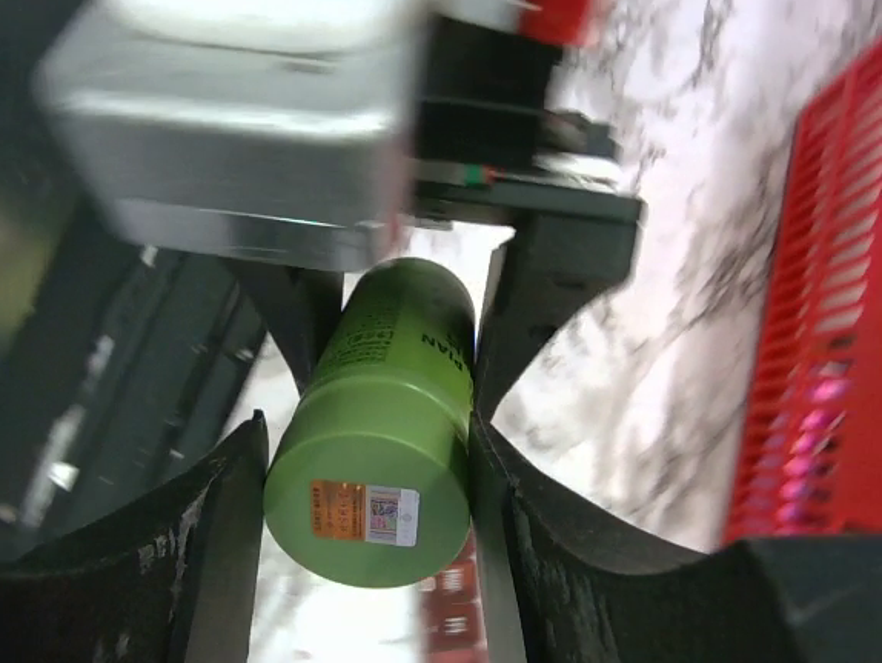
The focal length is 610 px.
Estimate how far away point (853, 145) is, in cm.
39.3
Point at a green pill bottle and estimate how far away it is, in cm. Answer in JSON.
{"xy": [368, 482], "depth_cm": 13.5}
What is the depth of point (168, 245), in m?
0.081
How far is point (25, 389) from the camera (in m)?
0.408
